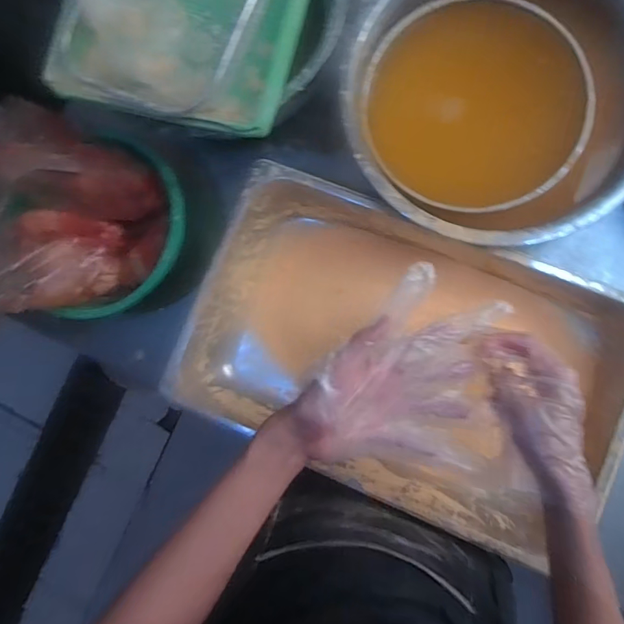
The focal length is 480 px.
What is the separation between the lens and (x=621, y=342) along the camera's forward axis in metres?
0.565

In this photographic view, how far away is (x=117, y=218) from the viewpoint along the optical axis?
0.699m

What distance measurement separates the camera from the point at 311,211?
68.5cm

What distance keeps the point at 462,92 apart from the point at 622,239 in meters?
0.294

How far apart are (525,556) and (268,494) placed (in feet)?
1.060

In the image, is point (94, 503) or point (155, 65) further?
point (94, 503)

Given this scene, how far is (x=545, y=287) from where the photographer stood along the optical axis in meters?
0.588

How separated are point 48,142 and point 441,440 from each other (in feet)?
1.958

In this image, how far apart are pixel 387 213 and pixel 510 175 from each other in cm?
16.6

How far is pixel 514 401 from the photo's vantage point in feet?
1.377

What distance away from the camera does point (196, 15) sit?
589 millimetres

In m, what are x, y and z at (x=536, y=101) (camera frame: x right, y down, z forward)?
(0.277, -0.260, 0.548)

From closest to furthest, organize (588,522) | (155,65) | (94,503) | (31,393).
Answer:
(588,522)
(155,65)
(94,503)
(31,393)

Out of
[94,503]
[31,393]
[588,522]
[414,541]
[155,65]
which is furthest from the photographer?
[31,393]

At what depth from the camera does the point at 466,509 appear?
0.578 metres

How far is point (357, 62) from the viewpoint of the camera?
0.573 meters

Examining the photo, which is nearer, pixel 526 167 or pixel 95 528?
pixel 526 167

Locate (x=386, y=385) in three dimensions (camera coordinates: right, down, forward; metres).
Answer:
(0.068, 0.065, 0.423)

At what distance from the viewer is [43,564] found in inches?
72.06

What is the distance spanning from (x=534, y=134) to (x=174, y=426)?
1.492 meters

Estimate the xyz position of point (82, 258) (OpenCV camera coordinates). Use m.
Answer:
(-0.299, -0.073, 0.675)

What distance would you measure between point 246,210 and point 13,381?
5.850ft

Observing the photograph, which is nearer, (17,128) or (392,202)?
(392,202)
